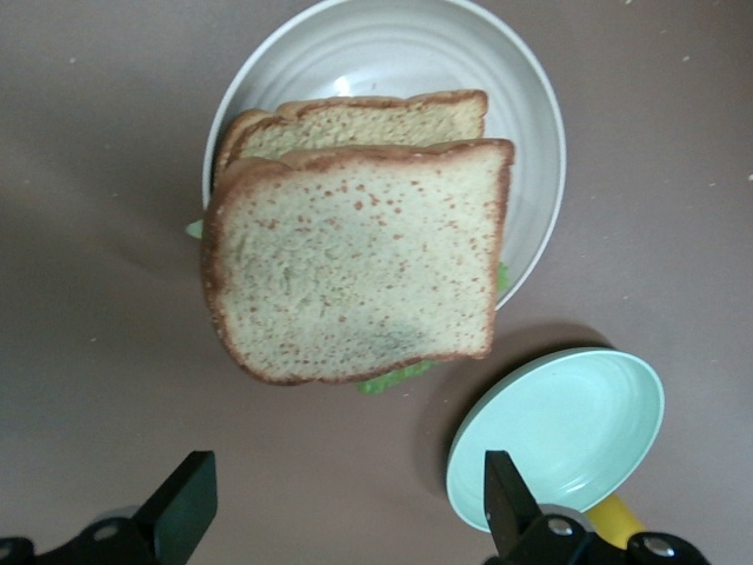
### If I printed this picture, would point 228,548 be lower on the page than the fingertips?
yes

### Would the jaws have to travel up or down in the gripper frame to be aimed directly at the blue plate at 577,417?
down

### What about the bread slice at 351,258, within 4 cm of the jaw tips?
no

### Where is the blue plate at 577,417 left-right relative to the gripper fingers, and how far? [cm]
right by 19 cm

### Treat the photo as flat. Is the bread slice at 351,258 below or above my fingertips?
above

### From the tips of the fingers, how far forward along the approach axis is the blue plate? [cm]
23 cm

